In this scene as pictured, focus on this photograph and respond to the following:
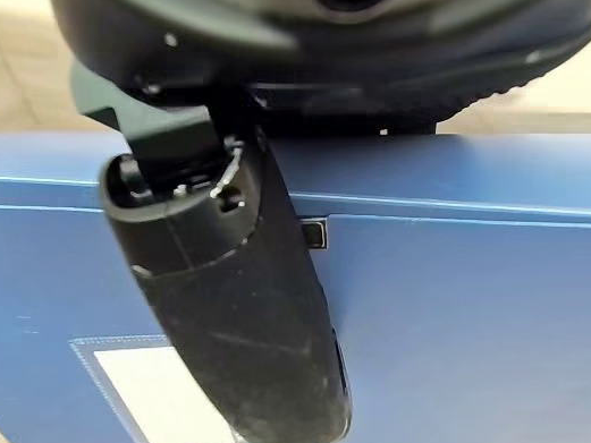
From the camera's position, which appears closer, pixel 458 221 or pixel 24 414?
pixel 458 221

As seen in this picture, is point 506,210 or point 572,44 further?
point 506,210

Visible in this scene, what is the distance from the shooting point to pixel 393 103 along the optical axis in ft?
0.207

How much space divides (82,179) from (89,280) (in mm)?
33

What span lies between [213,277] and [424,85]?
0.164ft

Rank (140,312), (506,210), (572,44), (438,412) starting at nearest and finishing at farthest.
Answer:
1. (572,44)
2. (506,210)
3. (140,312)
4. (438,412)

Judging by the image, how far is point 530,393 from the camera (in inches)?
5.21

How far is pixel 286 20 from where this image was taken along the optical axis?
1.95 inches

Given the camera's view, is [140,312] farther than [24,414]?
No

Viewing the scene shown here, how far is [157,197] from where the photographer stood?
0.062 metres

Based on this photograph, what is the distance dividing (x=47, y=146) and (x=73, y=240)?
26 millimetres

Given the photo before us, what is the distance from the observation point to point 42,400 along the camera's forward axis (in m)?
0.136

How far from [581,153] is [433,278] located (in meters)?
0.062

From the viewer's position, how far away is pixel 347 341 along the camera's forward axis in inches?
4.36

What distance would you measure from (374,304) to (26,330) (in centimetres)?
11.1

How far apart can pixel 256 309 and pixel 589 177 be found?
0.325ft

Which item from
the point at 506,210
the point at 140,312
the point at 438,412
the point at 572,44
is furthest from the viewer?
the point at 438,412

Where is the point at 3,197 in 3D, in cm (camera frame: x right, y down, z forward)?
(-7.0, -0.6, 8.6)

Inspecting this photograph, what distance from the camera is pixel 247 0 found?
46mm

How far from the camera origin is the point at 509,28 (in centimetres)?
4.9

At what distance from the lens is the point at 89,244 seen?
0.092 metres

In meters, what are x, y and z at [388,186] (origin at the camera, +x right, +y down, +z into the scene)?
(0.023, -0.009, 0.085)

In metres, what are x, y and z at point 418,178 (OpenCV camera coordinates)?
(0.032, -0.011, 0.088)
